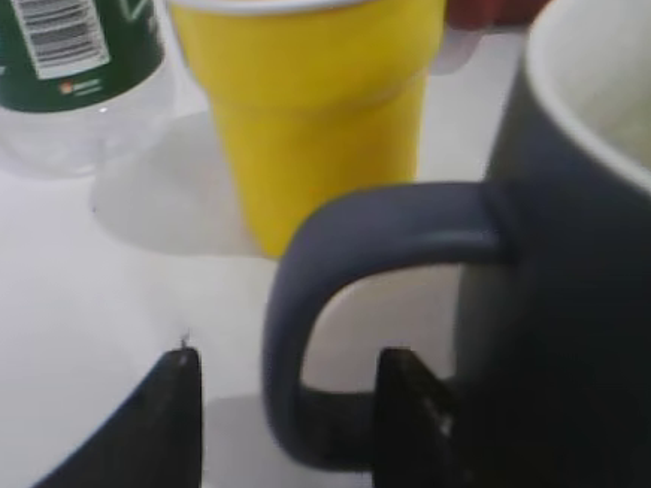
**Question:** For the gray cup at (603,323) and the spot at pixel (326,348), whose distance to the camera is larger?
(1) the gray cup at (603,323)
(2) the spot at pixel (326,348)
**Answer:** 2

**Question:** does the spot at pixel (64,375) exceed 4 inches in distance from the camera
(1) No
(2) Yes
**Answer:** 2

**Question:** When you look at this photo, can you tell me which of the two, the spot at pixel (218,246) or the spot at pixel (24,361), is positioned farther away from the camera that took it?
(1) the spot at pixel (24,361)
(2) the spot at pixel (218,246)
**Answer:** 2

